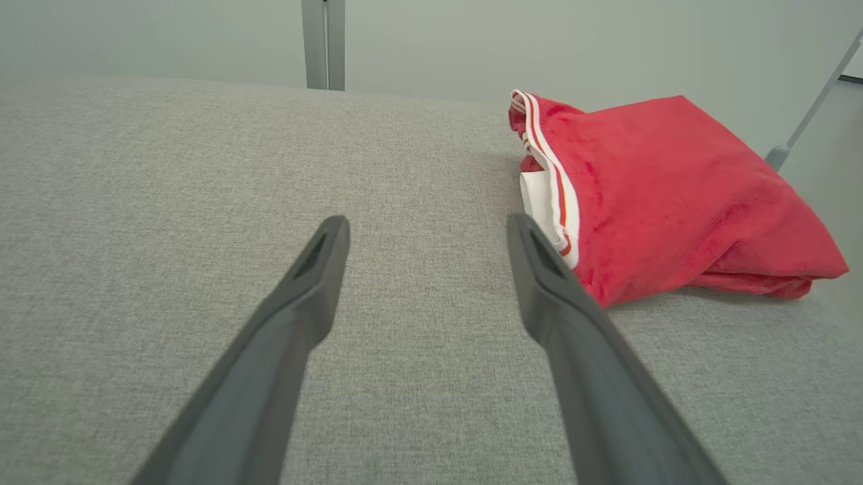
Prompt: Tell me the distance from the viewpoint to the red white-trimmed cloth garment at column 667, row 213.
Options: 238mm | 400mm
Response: 238mm

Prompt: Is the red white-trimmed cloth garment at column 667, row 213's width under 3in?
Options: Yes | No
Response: No

